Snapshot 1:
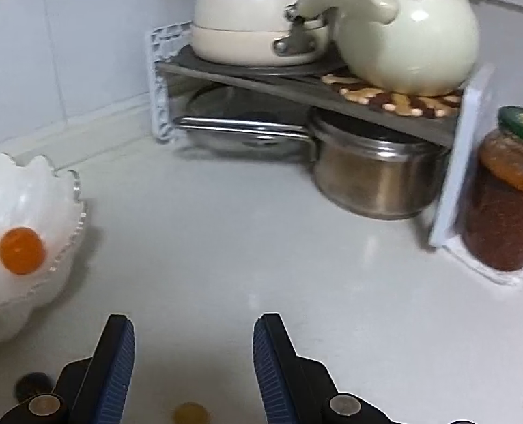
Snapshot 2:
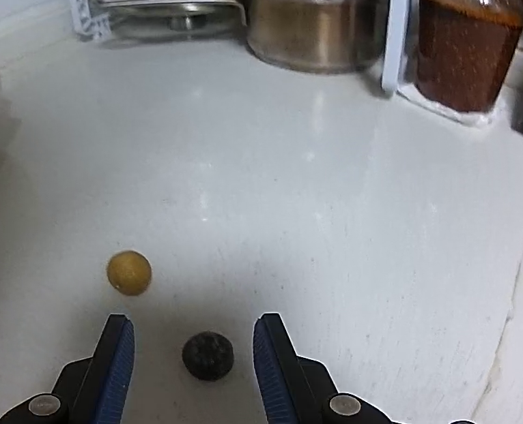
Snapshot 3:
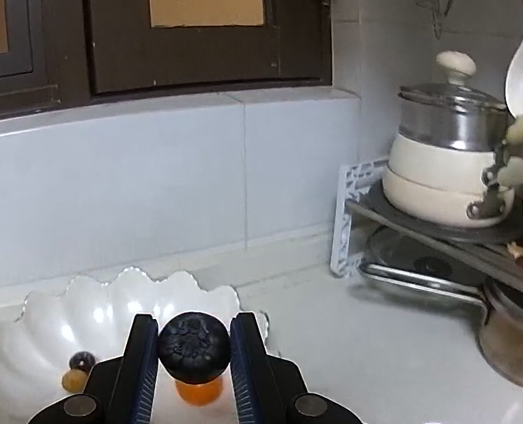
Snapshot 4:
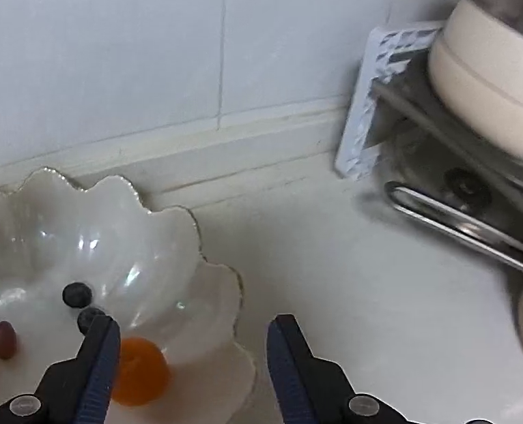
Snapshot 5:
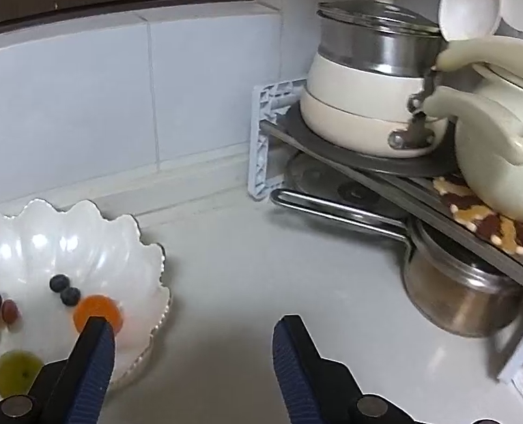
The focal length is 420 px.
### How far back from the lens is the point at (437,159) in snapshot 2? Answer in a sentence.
The point at (437,159) in snapshot 2 lies at roughly 30.4 centimeters from the camera.

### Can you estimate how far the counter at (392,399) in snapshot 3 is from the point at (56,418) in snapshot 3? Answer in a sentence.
The distance of the point at (56,418) in snapshot 3 from the counter at (392,399) in snapshot 3 is about 39.2 centimeters.

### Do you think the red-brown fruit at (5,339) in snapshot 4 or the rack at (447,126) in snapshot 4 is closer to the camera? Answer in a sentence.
Of the rack at (447,126) in snapshot 4 and the red-brown fruit at (5,339) in snapshot 4, the one nearer the lens is the red-brown fruit.

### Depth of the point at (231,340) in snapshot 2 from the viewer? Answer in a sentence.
The distance between the lens and the point at (231,340) in snapshot 2 is 18.7 centimeters.

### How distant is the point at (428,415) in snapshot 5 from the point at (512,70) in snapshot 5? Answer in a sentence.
The distance of the point at (512,70) in snapshot 5 from the point at (428,415) in snapshot 5 is about 30.0 centimeters.

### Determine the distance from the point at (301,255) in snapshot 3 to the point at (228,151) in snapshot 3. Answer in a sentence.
Between the point at (301,255) in snapshot 3 and the point at (228,151) in snapshot 3, the distance is 19.6 centimeters.

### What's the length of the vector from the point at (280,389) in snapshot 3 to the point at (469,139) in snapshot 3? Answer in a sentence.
In the real scene, the point at (280,389) in snapshot 3 and the point at (469,139) in snapshot 3 are separated by 41.7 centimeters, point to point.

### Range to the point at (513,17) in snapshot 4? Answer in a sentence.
Measured from the camera, the point at (513,17) in snapshot 4 is 24.0 centimeters away.

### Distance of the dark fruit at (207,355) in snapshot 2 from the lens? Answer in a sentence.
As far as I can tell, the dark fruit at (207,355) in snapshot 2 is 16.8 centimeters from the camera.

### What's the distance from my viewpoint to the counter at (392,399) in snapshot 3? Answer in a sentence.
The distance from the camera to the counter at (392,399) in snapshot 3 is 38.3 centimeters.

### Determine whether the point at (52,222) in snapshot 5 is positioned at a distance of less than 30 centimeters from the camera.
No.

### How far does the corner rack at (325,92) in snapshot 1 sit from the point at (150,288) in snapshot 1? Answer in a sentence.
The point at (150,288) in snapshot 1 and the corner rack at (325,92) in snapshot 1 sit about 25.1 centimeters from each other.

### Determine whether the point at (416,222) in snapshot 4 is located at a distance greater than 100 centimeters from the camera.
No.

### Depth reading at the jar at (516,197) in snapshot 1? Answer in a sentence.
The distance between the lens and the jar at (516,197) in snapshot 1 is 33.1 centimeters.

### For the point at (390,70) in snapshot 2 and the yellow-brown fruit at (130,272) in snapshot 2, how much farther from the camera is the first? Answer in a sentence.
With the yellow-brown fruit at (130,272) in snapshot 2 set to zero depth, the point at (390,70) in snapshot 2 sits at 14.7 centimeters.

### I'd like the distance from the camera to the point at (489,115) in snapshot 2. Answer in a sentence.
The distance from the camera to the point at (489,115) in snapshot 2 is 35.7 centimeters.

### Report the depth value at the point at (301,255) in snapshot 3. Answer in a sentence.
The distance between the lens and the point at (301,255) in snapshot 3 is 61.2 centimeters.

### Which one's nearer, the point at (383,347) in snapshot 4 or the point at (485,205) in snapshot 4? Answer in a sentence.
Looking at the point at (383,347) in snapshot 4 and the point at (485,205) in snapshot 4, what sits nearer the lens is the point at (383,347) in snapshot 4.

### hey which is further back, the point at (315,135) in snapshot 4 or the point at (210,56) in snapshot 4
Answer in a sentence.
Seen from the camera, of the point at (315,135) in snapshot 4 and the point at (210,56) in snapshot 4 the further one is the point at (315,135) in snapshot 4.

